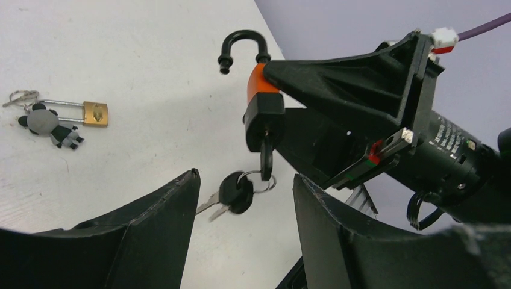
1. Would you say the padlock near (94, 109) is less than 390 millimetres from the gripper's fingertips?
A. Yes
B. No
A
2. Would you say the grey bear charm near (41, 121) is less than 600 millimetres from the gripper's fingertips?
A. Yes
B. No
A
